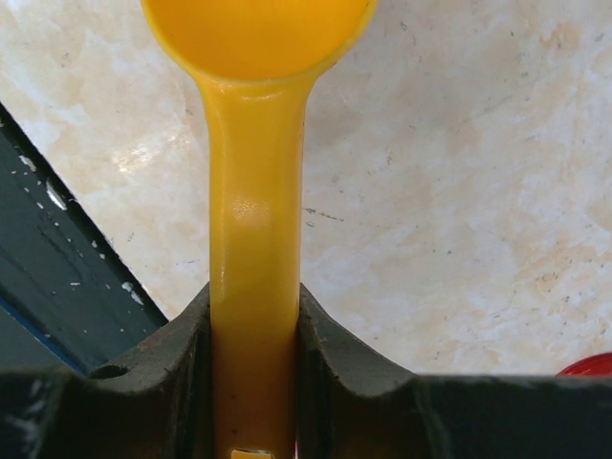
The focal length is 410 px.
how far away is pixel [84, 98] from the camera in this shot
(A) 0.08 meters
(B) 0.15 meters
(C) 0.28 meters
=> B
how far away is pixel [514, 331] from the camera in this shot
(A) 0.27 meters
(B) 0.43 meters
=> A
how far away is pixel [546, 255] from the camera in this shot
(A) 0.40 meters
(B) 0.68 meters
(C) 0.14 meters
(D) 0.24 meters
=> D
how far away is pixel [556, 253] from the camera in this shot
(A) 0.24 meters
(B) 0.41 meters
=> A
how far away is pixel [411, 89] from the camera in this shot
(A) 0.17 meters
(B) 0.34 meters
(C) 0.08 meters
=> A
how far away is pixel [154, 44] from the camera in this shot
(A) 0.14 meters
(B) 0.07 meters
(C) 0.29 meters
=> A
